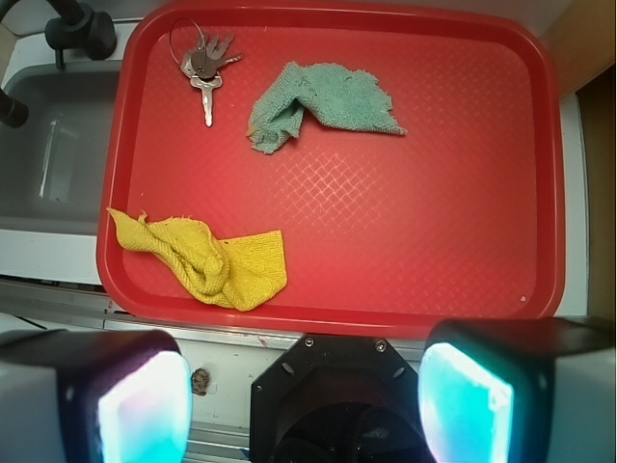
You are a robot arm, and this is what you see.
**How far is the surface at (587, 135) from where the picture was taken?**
about 29.2cm

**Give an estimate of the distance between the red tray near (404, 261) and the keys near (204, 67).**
about 27.0cm

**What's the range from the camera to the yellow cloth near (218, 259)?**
about 27.2cm

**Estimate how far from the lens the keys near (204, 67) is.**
about 30.9cm

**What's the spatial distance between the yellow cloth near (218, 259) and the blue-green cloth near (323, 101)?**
about 17.6cm

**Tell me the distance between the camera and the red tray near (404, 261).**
about 28.9cm

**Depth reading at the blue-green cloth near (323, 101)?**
about 29.8cm

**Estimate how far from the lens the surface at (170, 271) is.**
about 29.7cm

